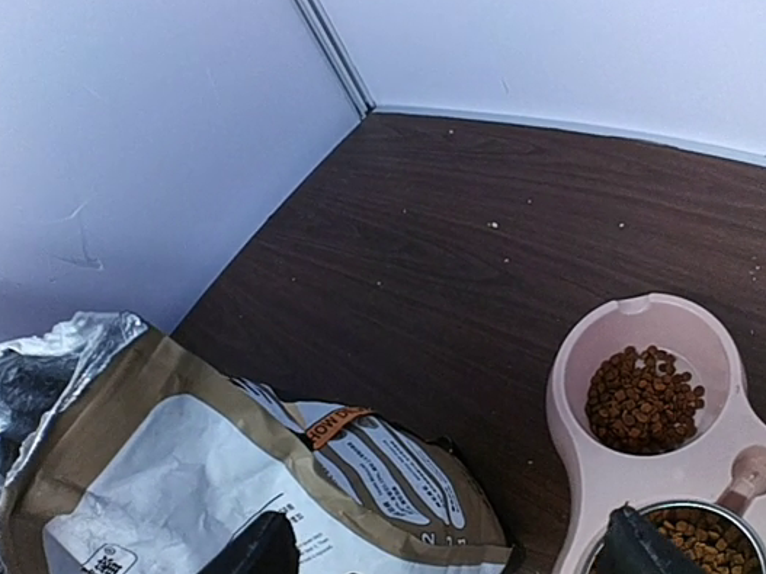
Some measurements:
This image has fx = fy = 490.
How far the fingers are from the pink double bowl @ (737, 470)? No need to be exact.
26 centimetres away.
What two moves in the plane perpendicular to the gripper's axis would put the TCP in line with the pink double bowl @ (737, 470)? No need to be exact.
The gripper should go 19 centimetres to the right and 13 centimetres down.
